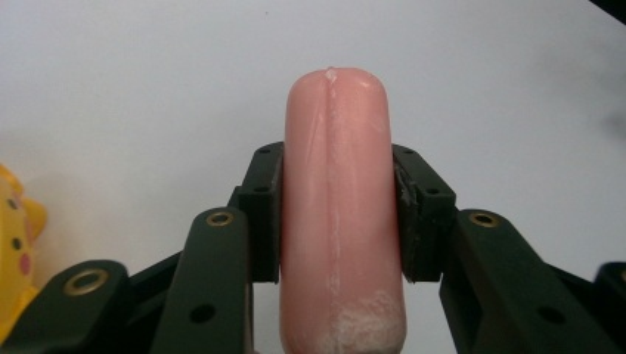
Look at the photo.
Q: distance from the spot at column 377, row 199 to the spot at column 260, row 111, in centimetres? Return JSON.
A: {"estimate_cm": 18.7}
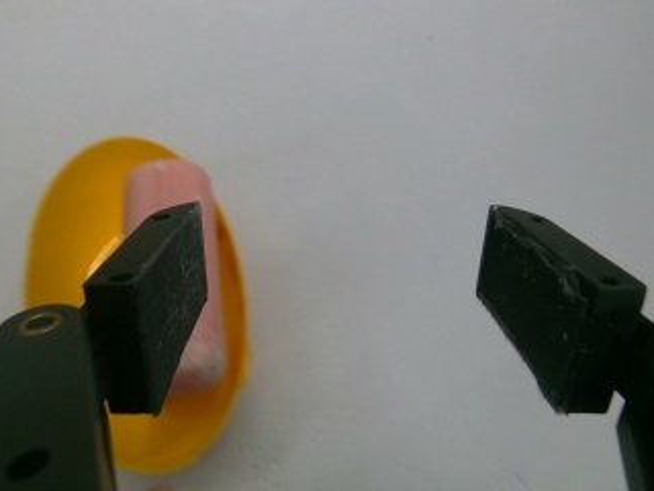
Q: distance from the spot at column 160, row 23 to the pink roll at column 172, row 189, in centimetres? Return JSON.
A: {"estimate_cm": 18.8}
